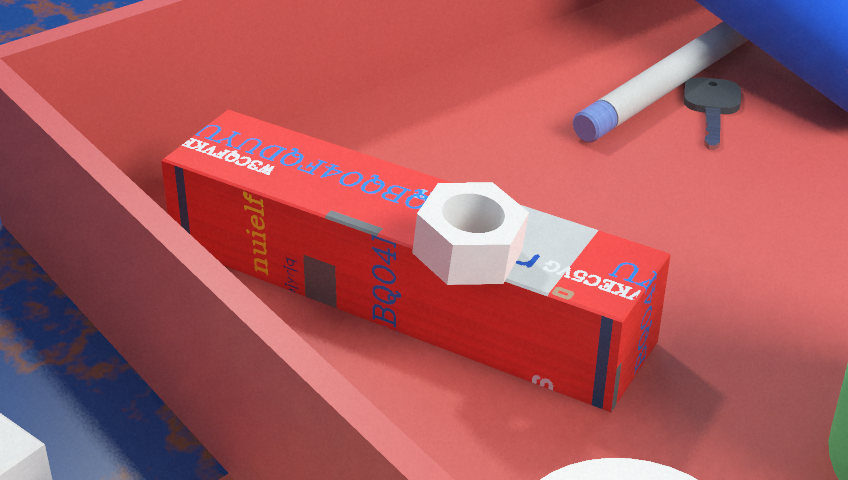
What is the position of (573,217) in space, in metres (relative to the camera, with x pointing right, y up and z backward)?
(0.059, 0.009, -0.552)

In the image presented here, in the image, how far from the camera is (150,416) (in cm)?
46.6

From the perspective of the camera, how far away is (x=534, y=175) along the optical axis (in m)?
0.576

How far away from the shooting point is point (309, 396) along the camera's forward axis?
37.0 centimetres

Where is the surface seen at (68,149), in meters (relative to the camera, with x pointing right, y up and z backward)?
(-0.116, 0.030, -0.456)

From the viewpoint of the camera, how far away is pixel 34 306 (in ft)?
1.676

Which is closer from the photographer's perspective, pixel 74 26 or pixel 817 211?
pixel 74 26

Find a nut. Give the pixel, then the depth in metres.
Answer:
[467,249], 0.441 metres

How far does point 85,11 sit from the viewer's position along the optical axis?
2.279ft

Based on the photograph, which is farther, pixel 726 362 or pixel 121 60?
pixel 121 60

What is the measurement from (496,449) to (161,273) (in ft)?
0.395

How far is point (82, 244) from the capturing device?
0.478 meters

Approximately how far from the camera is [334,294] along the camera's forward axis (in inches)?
19.72

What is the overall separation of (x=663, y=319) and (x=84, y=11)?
1.145 feet

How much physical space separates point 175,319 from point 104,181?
0.166ft

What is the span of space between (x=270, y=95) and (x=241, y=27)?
3.8 centimetres

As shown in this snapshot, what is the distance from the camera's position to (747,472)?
0.443 metres

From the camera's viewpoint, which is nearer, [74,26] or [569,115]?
[74,26]

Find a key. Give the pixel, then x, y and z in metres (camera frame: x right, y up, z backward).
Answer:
(712, 103), at (0.127, 0.060, -0.616)
